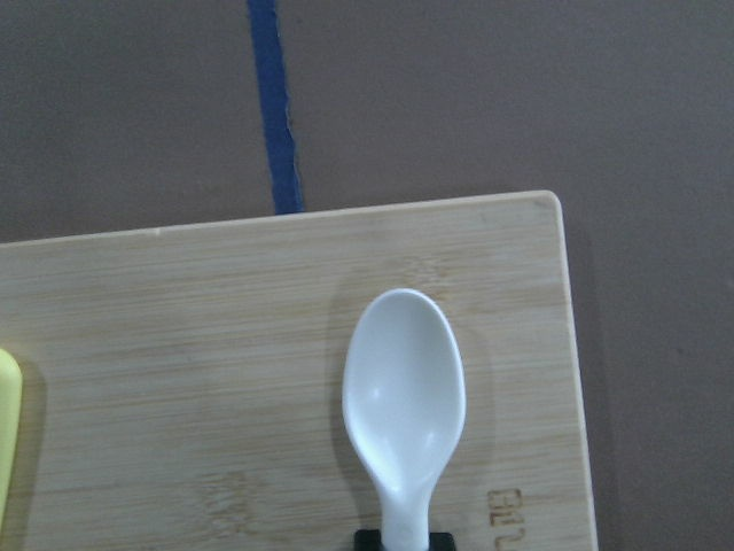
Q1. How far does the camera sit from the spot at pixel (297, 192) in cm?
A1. Approximately 17.3 cm

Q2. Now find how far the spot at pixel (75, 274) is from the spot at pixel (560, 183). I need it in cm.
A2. Approximately 15.2 cm

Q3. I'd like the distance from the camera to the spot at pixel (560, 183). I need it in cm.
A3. Approximately 17.3 cm

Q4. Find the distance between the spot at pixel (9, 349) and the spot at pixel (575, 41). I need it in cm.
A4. Approximately 19.9 cm

